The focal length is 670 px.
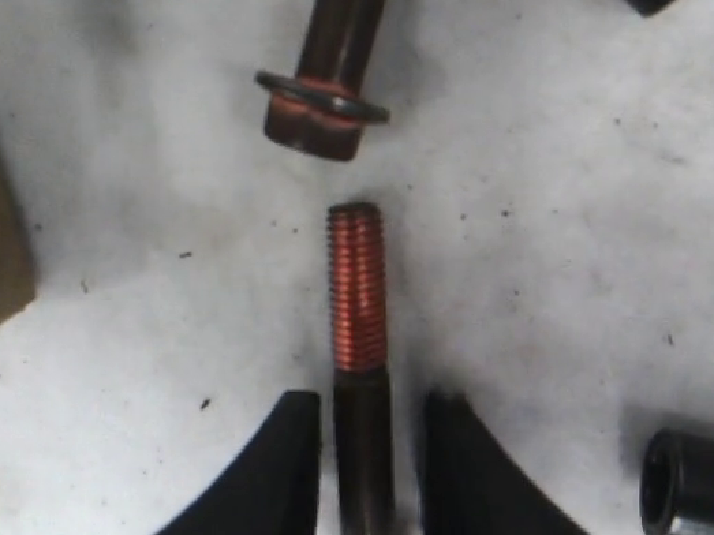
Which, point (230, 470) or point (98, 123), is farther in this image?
point (98, 123)

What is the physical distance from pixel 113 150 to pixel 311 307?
0.143ft

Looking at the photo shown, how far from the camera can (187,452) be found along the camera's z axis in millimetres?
132

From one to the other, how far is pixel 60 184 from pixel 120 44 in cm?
2.8

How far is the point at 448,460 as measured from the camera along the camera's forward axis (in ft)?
0.355

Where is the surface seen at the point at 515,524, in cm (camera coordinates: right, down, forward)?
(1.8, 2.9, 7.8)

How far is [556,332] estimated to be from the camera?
0.111 m

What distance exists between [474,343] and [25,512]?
0.333 feet

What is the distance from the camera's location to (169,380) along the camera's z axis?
0.128 metres

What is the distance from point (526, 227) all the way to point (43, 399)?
98 mm

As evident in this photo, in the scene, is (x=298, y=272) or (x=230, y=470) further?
(x=298, y=272)

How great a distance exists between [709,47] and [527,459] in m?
0.072

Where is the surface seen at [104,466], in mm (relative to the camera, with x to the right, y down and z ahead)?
(-50, 39, 137)

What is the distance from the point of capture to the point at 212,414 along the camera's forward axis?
5.06 inches

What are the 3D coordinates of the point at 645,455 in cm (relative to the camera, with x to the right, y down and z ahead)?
(4.8, 3.1, 11.4)

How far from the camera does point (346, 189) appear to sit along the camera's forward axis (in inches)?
4.35

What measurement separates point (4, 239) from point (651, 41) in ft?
0.357

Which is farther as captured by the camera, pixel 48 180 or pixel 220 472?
pixel 48 180

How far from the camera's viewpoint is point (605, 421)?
4.48 inches

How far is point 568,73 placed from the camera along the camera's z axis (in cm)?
9.9

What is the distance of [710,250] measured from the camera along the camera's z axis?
0.103 meters
